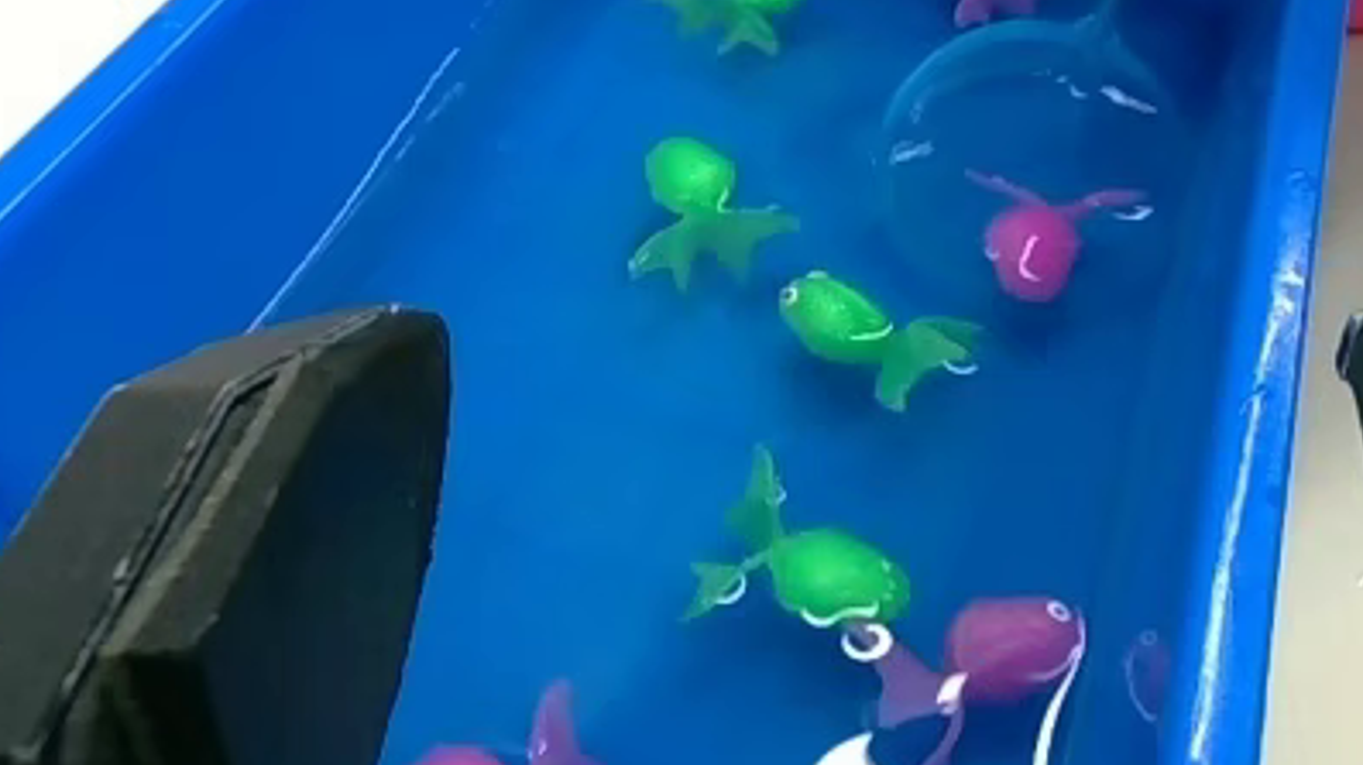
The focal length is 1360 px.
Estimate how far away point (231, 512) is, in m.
0.063
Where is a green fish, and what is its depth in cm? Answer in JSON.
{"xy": [839, 324], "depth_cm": 25.7}
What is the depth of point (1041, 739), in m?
0.220
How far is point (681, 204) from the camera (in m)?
0.284
